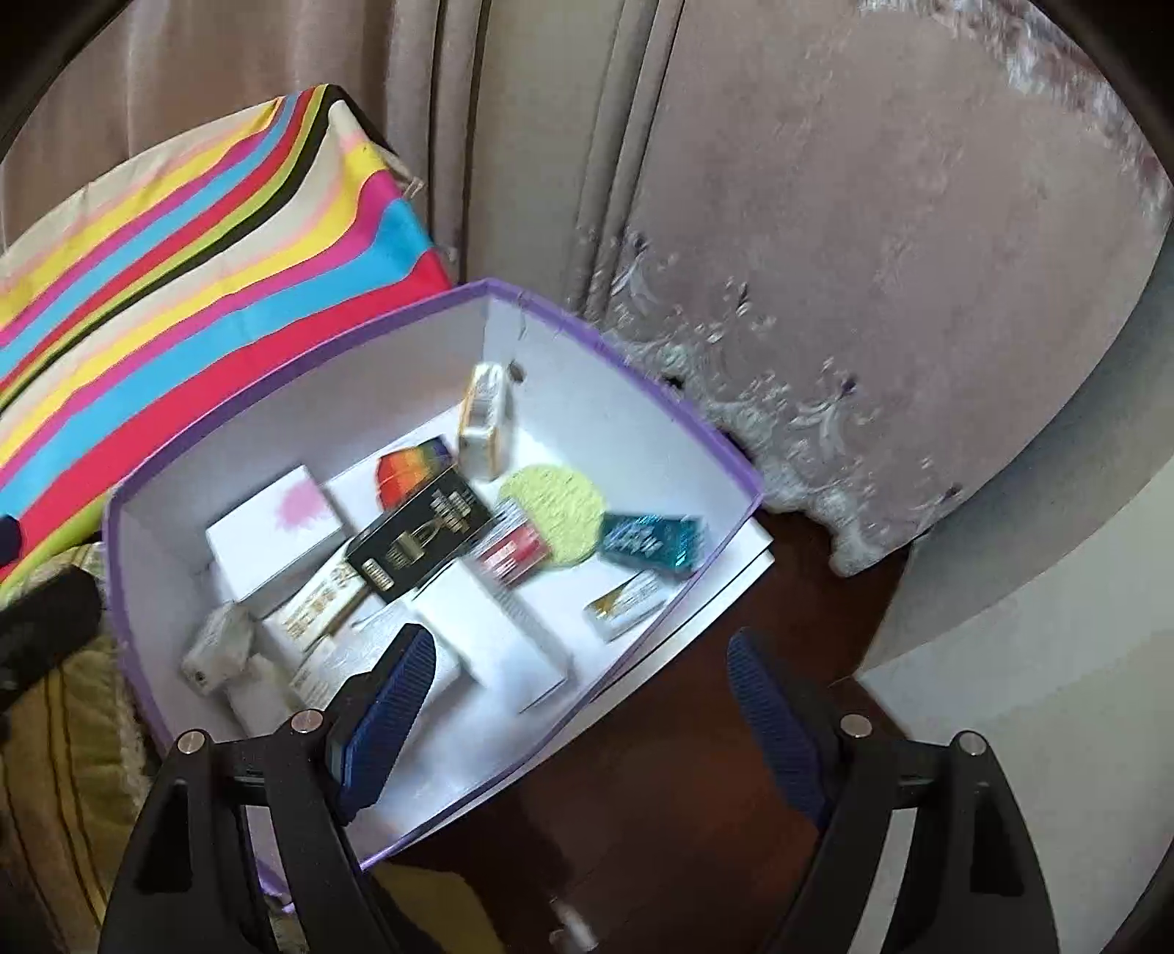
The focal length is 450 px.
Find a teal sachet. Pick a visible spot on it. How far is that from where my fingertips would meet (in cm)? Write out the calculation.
Where the fingertips would meet: pixel (581, 631), depth ~ 12.9 cm
Teal sachet: pixel (654, 544), depth ~ 26.8 cm
Forward = object depth - fingertip depth = 26.8 - 12.9 = 13.9 cm
Right of the fingertips ~ 4.5 cm
Down from the fingertips ~ -1.4 cm
Straight-line distance = sqrt(forward**2 + right**2 + down**2) = sqrt(13.9**2 + 4.5**2 + (-1.4)**2) = 14.7 cm
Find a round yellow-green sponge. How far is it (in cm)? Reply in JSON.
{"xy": [555, 511], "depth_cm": 31.0}
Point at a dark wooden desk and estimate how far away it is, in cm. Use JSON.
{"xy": [705, 771], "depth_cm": 69.4}
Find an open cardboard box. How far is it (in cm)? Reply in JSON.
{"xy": [646, 390], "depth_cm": 25.8}
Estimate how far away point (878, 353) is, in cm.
58.7
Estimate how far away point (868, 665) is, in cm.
70.7
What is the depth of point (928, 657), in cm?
56.5
